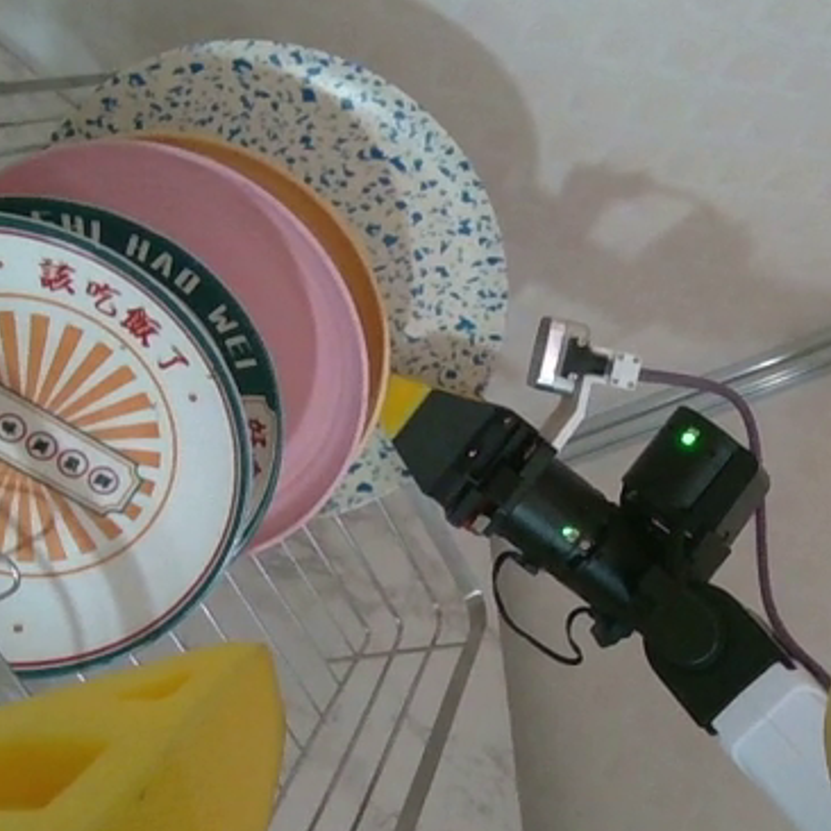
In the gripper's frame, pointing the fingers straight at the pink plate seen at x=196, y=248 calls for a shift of 15.0 cm to the left and 4.7 cm down.
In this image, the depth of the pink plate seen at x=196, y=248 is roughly 36.4 cm.
